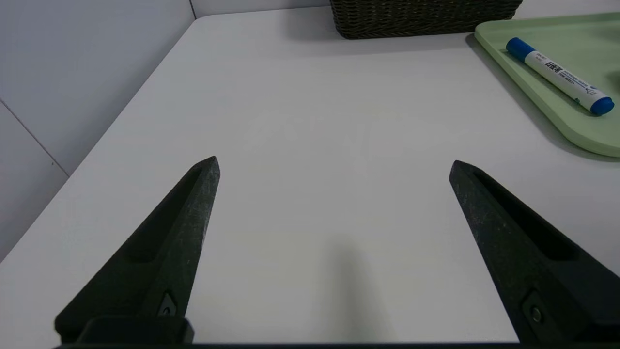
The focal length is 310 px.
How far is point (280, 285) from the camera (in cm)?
18.7
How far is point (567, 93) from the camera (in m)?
0.294
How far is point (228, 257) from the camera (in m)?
0.205
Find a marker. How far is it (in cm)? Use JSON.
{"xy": [595, 101], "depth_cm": 26.7}
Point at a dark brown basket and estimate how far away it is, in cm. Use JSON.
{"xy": [366, 18], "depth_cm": 40.7}
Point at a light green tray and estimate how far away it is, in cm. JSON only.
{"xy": [575, 39], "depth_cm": 37.8}
